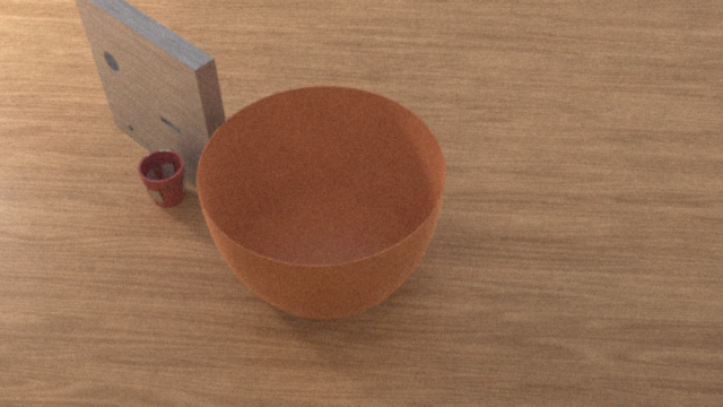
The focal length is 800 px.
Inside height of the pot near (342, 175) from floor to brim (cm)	13.2
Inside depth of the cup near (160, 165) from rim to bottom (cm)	4.8
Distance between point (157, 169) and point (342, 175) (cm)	22.0
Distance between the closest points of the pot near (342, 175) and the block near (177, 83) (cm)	1.0
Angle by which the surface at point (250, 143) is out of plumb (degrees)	8
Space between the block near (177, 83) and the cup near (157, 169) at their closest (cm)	0.5
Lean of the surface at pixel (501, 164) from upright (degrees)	90
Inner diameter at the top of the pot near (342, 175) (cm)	24.7
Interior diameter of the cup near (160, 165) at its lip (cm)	4.7
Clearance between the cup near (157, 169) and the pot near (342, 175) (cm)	6.5
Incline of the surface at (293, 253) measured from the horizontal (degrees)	0
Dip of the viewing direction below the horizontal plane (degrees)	49
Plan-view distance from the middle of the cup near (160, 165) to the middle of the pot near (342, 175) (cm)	20.8
